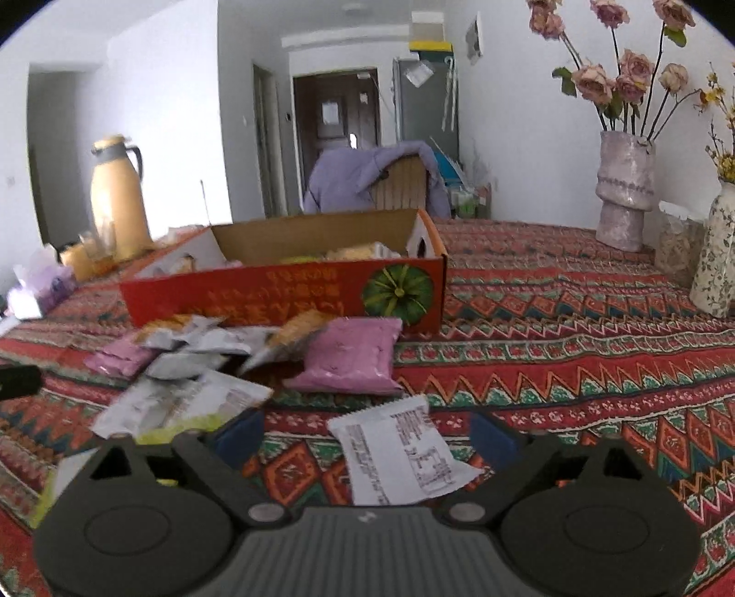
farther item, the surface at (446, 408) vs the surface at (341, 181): the surface at (341, 181)
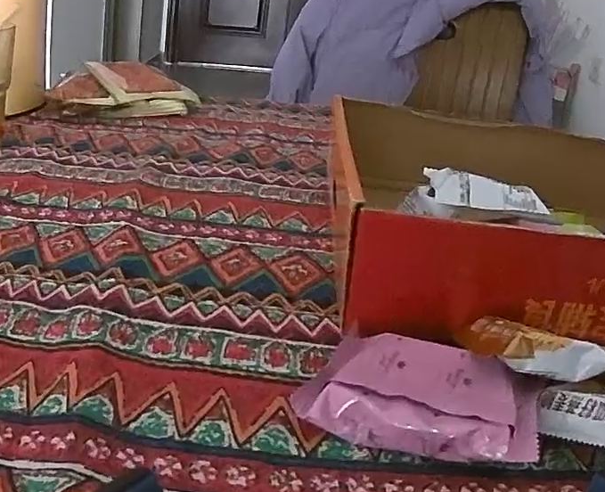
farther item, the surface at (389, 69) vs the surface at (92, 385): the surface at (389, 69)
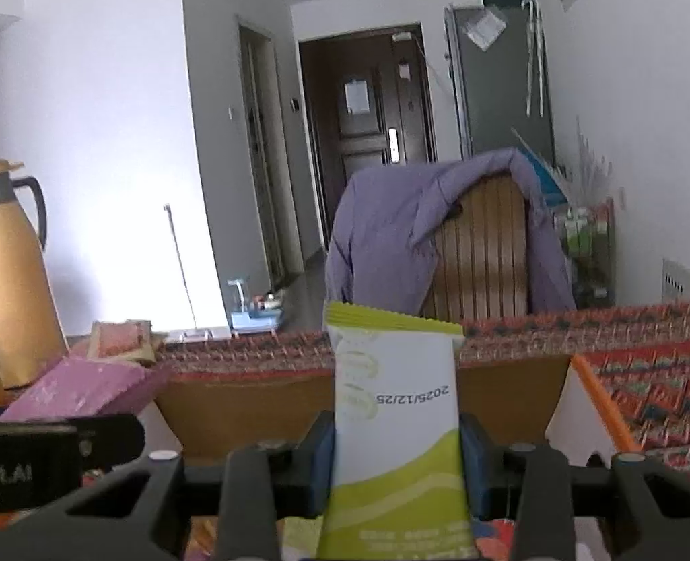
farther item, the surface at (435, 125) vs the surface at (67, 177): the surface at (435, 125)
